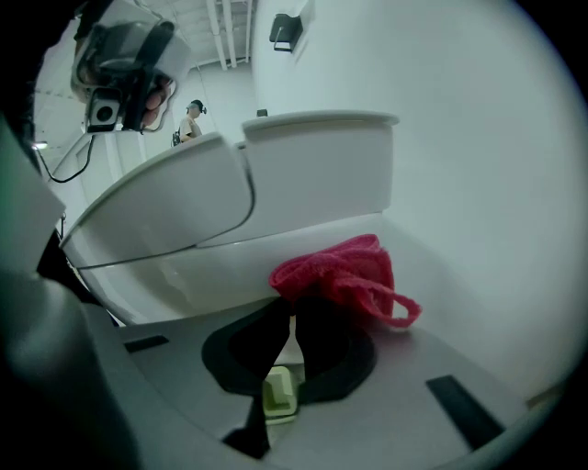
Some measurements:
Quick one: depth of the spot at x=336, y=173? ~7.8 centimetres.
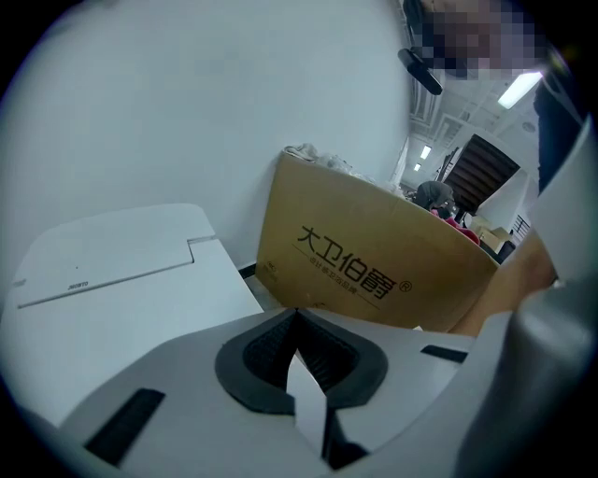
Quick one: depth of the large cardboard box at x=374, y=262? ~34.5 centimetres.
